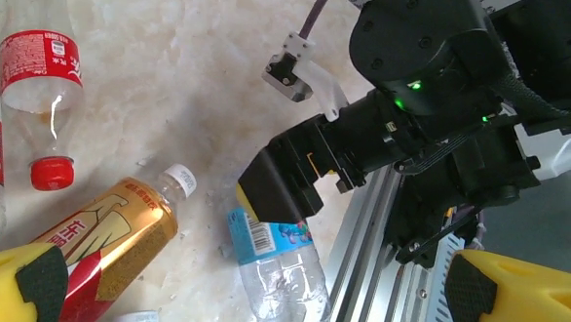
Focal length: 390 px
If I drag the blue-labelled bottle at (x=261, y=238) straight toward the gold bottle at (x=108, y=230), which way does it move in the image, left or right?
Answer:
left
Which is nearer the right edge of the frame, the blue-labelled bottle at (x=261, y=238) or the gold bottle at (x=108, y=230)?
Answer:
the blue-labelled bottle
